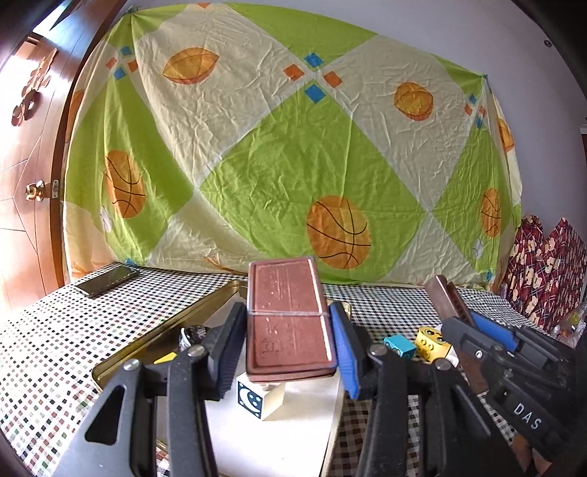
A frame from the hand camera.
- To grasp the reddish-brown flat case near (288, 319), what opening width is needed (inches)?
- It measures about 1.6 inches.
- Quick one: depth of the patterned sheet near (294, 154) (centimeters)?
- Roughly 43.0 centimeters from the viewpoint.
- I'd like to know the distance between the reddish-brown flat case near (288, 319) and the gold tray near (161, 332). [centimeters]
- My estimate is 18.3 centimeters.
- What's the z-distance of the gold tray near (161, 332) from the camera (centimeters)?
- About 21.1 centimeters.
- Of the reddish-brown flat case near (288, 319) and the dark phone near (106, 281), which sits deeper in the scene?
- The more distant is the dark phone.
